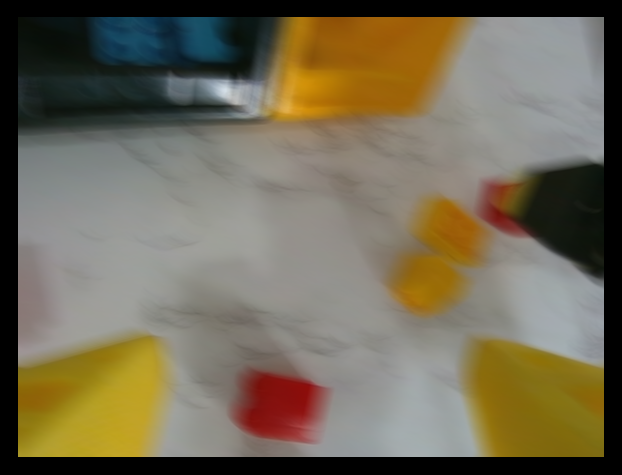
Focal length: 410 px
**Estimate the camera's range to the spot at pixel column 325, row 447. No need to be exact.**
~25 cm

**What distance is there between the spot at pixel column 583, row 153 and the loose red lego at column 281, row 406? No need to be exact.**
~43 cm

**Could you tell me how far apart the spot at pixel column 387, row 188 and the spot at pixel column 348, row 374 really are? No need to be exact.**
~13 cm

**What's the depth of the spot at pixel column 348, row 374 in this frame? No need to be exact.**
~26 cm

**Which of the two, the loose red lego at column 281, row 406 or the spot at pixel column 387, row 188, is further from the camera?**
the spot at pixel column 387, row 188

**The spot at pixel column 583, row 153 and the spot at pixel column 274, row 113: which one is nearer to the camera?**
the spot at pixel column 274, row 113

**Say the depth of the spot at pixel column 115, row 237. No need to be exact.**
~20 cm

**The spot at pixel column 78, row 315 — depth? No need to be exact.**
~19 cm

